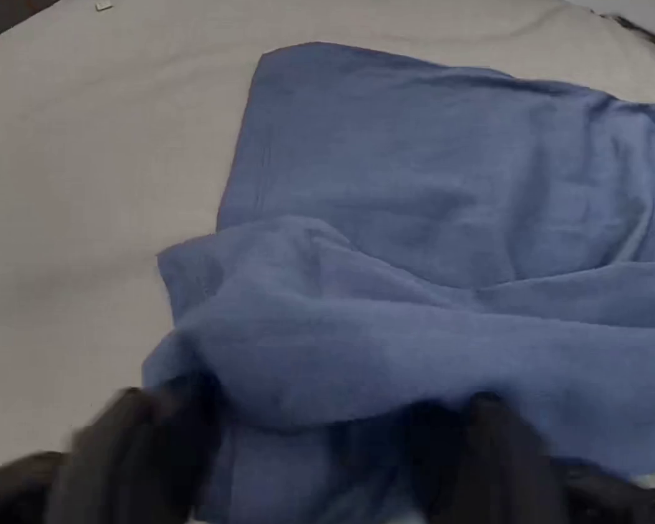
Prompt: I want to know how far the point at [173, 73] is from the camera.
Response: Roughly 24.5 centimeters from the viewpoint.

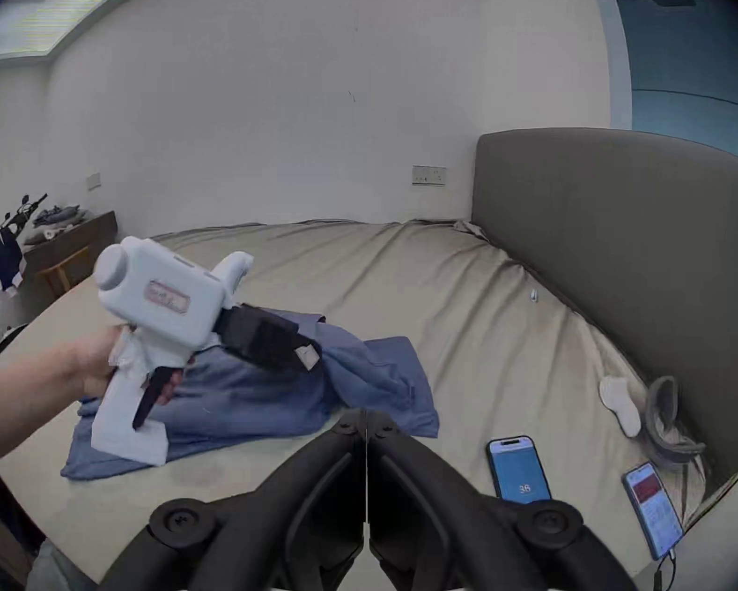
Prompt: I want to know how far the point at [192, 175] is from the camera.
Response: Roughly 118.2 centimeters from the viewpoint.

